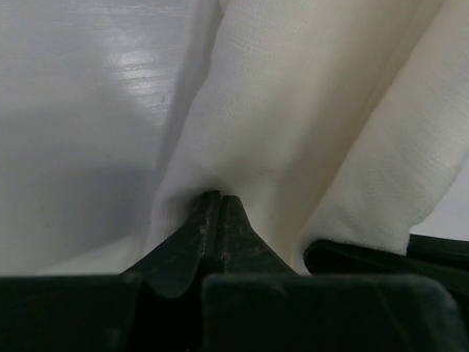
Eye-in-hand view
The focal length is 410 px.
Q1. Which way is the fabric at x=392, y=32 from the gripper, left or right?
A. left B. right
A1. B

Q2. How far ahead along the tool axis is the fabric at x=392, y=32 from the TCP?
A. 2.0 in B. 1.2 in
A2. A

